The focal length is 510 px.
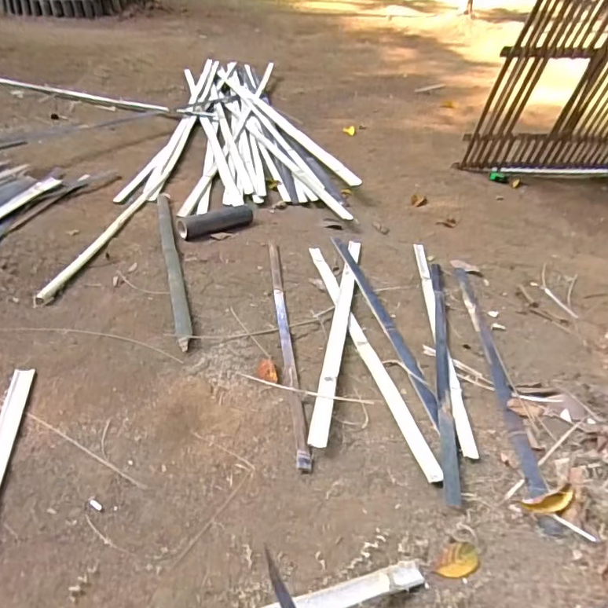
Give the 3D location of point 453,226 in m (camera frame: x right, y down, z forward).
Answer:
(0.577, -0.298, 1.964)

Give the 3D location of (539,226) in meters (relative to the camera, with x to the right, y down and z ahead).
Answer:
(0.951, -0.313, 2.060)

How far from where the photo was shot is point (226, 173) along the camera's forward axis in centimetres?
218.7

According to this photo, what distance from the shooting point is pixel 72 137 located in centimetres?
237.8

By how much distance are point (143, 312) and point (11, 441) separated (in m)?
0.444

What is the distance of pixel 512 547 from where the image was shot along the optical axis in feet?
2.828

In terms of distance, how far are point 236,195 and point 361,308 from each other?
2.715 ft

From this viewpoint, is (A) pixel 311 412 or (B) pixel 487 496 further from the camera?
(A) pixel 311 412

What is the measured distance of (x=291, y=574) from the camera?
803 mm

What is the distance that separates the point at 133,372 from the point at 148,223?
76.5 centimetres

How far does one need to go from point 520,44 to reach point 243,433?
6.492ft

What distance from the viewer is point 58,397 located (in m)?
1.067

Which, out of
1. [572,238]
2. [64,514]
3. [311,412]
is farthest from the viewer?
[572,238]

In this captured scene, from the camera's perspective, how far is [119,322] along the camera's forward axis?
4.177ft

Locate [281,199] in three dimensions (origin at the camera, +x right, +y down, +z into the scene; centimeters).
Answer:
(-8.8, -41.4, 201.1)

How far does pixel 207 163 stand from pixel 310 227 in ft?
2.377

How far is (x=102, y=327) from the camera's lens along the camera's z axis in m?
1.251

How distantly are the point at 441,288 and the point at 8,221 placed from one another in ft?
4.445

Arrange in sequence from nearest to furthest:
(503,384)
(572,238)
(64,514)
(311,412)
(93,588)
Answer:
1. (93,588)
2. (64,514)
3. (311,412)
4. (503,384)
5. (572,238)

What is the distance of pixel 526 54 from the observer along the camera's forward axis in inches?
82.70

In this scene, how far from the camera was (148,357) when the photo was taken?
1168 millimetres

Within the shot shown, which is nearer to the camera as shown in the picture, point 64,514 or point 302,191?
point 64,514
